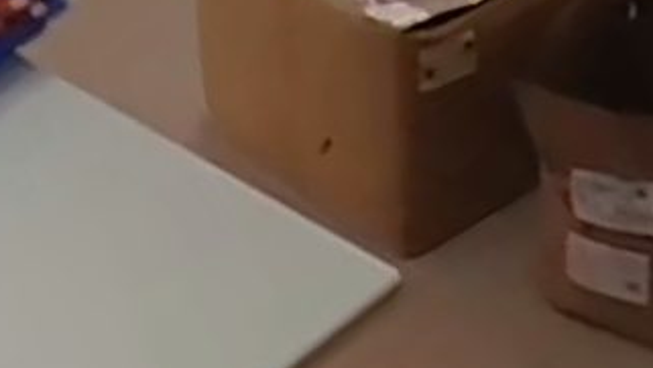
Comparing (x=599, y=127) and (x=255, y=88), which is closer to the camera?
(x=599, y=127)

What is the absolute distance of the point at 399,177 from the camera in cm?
162.0

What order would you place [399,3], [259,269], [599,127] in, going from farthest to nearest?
[399,3], [599,127], [259,269]

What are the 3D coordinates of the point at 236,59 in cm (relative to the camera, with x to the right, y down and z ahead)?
(-11.5, -16.0, 173.3)

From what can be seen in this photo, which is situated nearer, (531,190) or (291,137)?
(531,190)

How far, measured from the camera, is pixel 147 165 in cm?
73.7

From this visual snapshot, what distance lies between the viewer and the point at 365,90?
62.87 inches

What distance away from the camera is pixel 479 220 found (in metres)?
1.602

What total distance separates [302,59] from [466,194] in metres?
0.259

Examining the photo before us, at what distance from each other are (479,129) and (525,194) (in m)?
0.091

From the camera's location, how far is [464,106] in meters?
1.541

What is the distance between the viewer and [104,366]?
2.246 ft

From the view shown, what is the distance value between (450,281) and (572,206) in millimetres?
182

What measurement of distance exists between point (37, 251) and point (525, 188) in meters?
0.915

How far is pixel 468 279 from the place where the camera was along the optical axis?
63.41 inches

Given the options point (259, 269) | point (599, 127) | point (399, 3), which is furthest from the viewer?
point (399, 3)

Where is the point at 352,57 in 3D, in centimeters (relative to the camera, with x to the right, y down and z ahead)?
(3.1, -14.8, 158.7)

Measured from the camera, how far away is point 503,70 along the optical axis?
1537 mm

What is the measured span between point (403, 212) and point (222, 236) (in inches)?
37.07

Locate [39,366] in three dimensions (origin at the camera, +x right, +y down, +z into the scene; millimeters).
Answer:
(-147, 94, 683)

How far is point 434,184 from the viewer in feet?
5.245

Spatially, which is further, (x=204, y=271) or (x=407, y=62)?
(x=407, y=62)

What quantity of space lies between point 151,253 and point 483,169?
2.935ft
